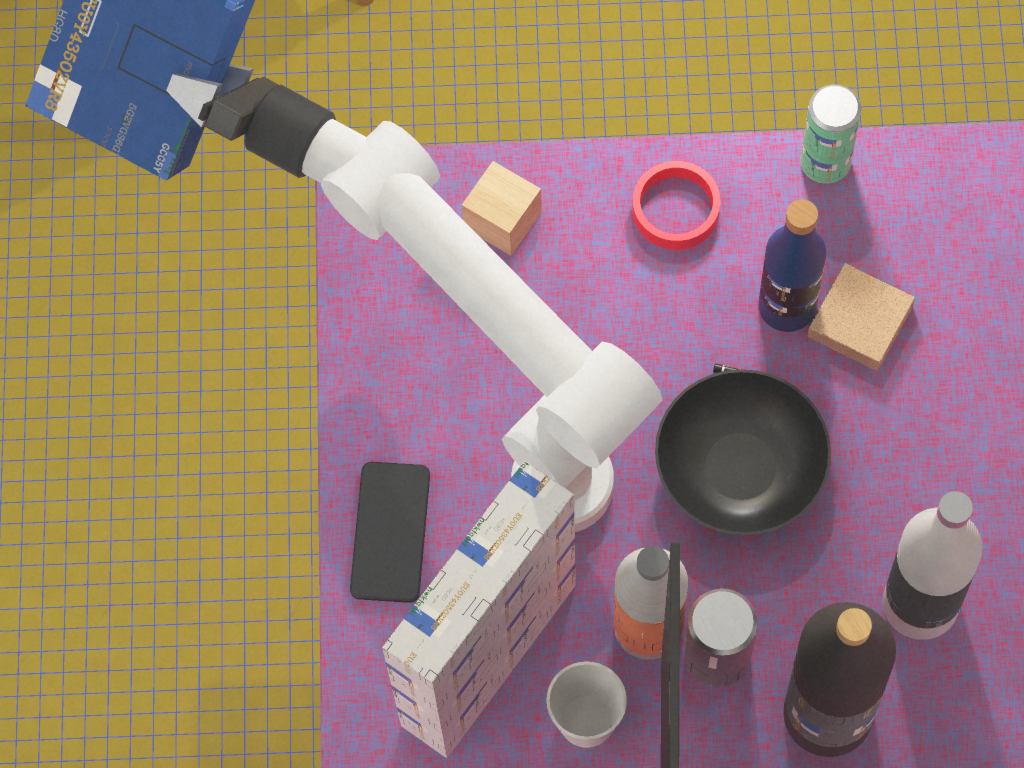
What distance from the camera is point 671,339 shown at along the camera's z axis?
304.2 centimetres

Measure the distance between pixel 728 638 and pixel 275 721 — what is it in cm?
99.3

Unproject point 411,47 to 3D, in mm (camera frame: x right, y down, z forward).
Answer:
(-135, -452, 3969)

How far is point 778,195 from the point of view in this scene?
10.159 ft

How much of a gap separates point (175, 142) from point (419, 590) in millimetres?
505

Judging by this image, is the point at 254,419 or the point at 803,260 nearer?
the point at 803,260

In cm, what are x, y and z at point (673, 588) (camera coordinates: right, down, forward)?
(13.7, 17.3, 249.9)

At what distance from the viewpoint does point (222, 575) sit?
3.71m

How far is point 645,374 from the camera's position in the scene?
8.678 ft

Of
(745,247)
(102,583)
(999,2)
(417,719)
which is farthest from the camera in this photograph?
(999,2)

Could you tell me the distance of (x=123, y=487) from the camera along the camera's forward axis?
3.76 m

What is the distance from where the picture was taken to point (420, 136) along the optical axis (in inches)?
154.38

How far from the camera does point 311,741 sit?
3632mm

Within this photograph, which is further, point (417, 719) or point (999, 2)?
point (999, 2)

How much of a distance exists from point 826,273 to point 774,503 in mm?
261

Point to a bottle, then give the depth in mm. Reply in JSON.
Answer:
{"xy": [644, 601], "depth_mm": 2769}

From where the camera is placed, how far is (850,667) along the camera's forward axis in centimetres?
264.0

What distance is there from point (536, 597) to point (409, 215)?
383mm
